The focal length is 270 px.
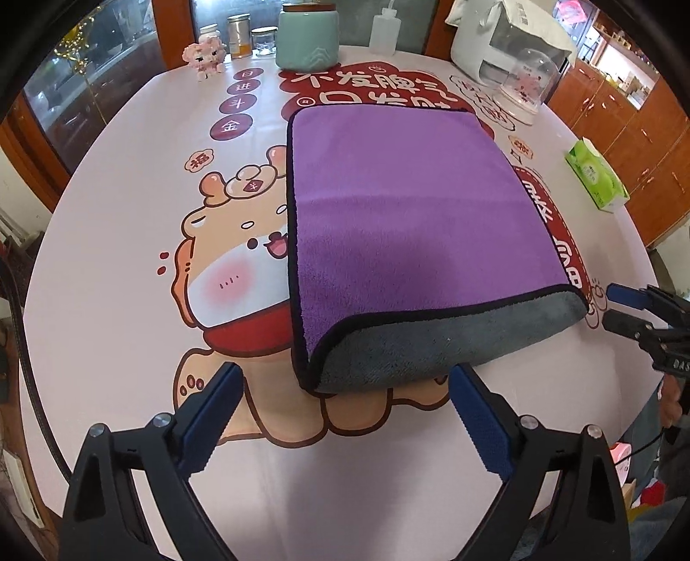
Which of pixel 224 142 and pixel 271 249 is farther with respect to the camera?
pixel 224 142

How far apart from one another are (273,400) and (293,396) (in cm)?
1.4

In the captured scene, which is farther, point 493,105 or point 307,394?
point 493,105

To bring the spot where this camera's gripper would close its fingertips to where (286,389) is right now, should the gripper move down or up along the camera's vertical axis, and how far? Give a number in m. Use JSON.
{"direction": "down", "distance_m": 0.029}

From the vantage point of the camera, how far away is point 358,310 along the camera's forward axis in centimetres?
18.4

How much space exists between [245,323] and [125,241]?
0.16 meters

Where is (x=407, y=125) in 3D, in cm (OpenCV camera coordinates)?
(8.0, -21.0, 27.9)

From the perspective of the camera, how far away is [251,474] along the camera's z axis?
13.9cm

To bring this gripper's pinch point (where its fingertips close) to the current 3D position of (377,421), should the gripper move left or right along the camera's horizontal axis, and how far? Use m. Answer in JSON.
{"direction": "right", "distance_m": 0.023}

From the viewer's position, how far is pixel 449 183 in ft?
0.80

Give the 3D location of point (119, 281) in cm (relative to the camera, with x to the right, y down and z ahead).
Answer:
(-20.4, -1.0, 17.7)

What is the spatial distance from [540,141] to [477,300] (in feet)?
1.44

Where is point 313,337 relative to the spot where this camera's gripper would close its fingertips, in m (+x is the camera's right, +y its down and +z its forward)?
(-0.019, -0.005, 0.043)

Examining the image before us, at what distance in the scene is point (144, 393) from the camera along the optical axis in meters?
0.15

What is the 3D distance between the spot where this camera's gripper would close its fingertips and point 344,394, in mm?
48

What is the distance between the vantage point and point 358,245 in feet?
0.67

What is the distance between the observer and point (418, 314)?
0.18 metres

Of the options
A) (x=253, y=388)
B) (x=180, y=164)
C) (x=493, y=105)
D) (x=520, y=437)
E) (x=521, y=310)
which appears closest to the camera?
(x=520, y=437)

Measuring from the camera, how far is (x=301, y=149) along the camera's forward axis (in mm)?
242

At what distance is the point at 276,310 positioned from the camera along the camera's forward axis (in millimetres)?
183

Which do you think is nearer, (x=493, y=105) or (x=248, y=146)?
(x=248, y=146)

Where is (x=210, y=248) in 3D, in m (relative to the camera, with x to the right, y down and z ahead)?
(-0.109, -0.036, 0.196)

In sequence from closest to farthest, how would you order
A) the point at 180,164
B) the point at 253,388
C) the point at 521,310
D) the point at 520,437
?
1. the point at 520,437
2. the point at 253,388
3. the point at 521,310
4. the point at 180,164

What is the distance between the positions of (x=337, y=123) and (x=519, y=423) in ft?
1.05

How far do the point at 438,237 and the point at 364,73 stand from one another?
372 millimetres

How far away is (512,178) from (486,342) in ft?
0.77

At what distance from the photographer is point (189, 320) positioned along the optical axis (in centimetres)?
17.3
